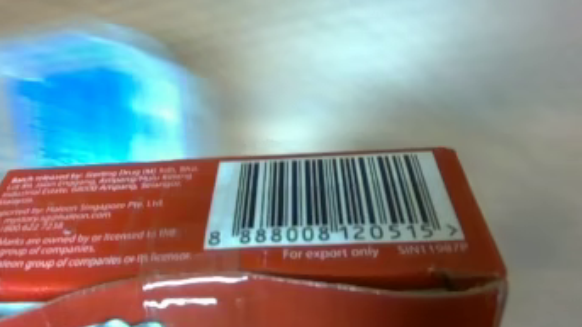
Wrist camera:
pixel (236, 90) → pixel (296, 238) length (centimeters): 24
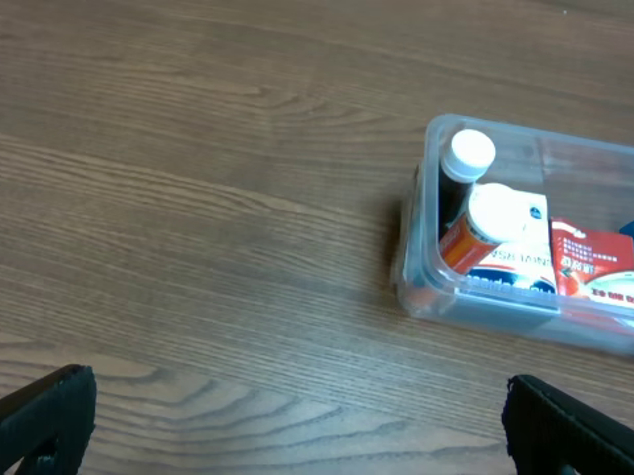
pixel (514, 118) → pixel (235, 108) length (centimeters): 29
